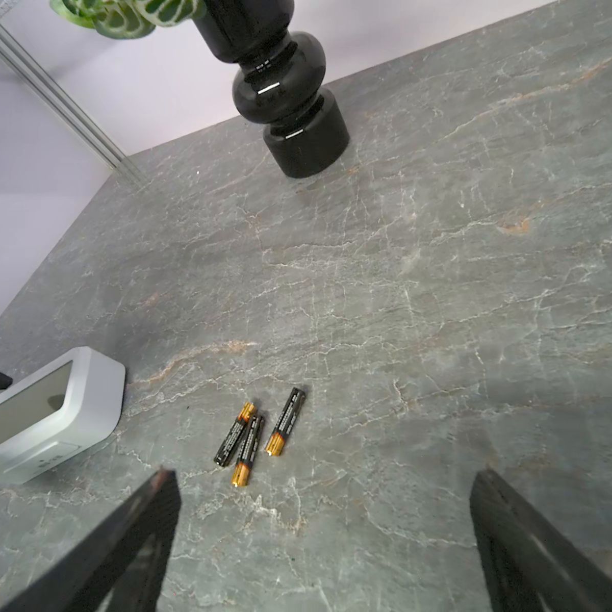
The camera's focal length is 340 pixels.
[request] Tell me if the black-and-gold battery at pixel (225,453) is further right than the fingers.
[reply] no
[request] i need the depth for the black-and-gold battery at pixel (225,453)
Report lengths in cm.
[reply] 24.2cm
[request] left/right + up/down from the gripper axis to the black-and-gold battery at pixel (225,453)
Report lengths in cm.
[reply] left by 7.0cm / down by 11.2cm
